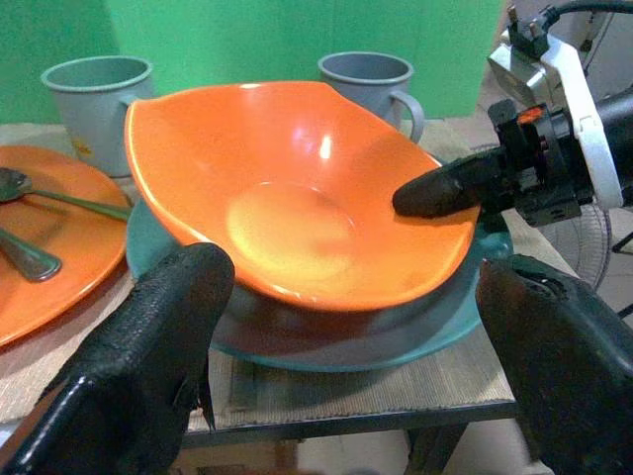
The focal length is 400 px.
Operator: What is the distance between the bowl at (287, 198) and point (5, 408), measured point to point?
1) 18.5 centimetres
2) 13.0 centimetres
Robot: 1
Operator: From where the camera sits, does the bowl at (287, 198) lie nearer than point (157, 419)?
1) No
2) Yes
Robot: 1
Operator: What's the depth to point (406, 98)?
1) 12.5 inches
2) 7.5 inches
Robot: 1
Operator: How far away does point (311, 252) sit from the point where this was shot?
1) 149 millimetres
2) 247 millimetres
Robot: 2
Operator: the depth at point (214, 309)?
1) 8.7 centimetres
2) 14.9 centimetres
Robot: 1
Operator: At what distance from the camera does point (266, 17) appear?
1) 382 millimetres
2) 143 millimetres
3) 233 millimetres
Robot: 1
